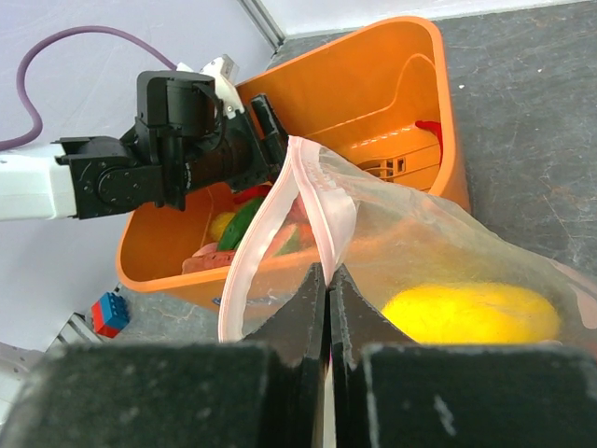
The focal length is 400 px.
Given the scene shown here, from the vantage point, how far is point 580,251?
0.35 m

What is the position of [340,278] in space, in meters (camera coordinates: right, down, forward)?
(0.013, 0.017, 0.122)

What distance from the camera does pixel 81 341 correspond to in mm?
727

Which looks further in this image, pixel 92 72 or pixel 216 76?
pixel 92 72

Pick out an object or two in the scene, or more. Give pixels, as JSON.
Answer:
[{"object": "pink zipper", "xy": [317, 182]}]

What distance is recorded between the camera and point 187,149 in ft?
1.32

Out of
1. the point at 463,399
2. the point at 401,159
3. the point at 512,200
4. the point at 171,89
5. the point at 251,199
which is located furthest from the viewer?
the point at 251,199

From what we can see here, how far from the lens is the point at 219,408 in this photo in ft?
0.10

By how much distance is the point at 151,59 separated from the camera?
0.78 meters

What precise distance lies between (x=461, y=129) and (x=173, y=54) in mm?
583

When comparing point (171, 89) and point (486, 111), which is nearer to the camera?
point (171, 89)

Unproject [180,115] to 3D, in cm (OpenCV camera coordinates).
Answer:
(-10.7, -10.0, 37.9)

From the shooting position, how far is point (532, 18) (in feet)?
1.75

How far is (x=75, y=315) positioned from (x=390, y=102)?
0.68 m

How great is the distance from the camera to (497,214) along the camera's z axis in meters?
0.42

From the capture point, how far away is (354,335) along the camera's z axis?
0.266 feet

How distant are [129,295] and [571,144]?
2.267 feet

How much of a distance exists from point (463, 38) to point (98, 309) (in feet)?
2.36
